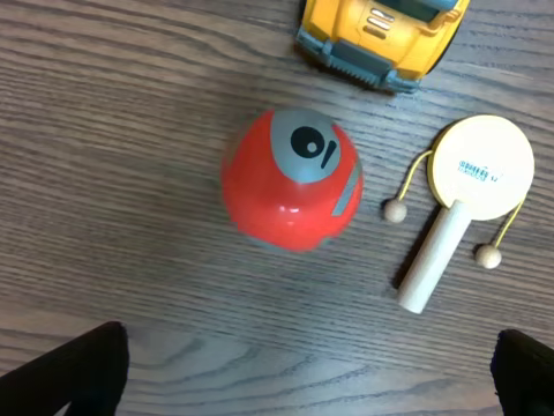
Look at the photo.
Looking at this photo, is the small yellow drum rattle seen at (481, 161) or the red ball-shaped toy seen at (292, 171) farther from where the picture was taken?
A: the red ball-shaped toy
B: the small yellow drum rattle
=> B
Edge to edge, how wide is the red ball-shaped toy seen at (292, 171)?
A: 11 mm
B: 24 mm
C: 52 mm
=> C
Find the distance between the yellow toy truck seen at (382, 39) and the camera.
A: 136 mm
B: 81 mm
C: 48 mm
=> A
